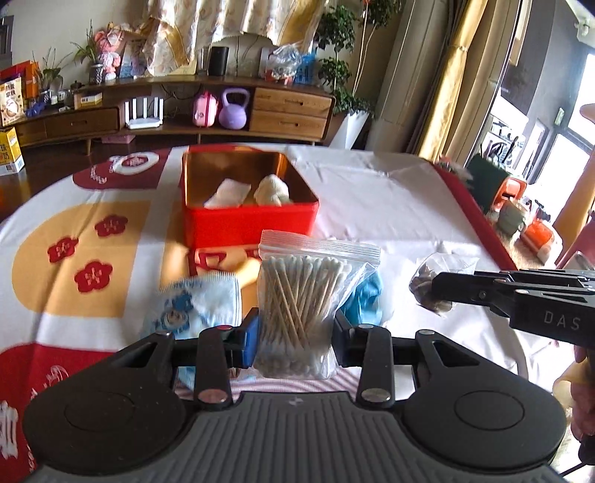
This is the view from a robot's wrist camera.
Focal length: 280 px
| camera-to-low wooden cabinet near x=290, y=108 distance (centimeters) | 159.0 |
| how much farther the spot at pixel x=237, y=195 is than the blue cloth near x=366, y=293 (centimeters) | 16.4 |
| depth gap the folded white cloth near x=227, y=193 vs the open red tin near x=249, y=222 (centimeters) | 9.6 |
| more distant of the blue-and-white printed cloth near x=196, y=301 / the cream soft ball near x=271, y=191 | cream soft ball |
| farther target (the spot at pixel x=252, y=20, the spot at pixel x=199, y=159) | spot at pixel x=252, y=20 |
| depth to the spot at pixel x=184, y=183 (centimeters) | 34.9 |
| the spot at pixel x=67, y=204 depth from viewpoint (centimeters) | 35.7 |
